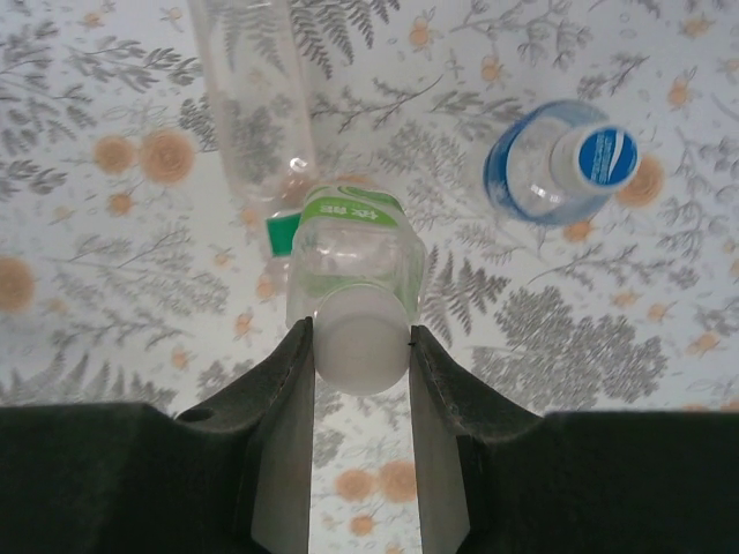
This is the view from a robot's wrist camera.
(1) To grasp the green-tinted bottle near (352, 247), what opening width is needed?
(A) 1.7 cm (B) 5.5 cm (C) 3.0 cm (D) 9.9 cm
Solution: (B)
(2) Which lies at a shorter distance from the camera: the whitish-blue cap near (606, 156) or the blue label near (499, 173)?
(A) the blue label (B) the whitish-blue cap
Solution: (B)
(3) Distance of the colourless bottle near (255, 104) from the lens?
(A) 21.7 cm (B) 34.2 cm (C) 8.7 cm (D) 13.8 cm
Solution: (B)
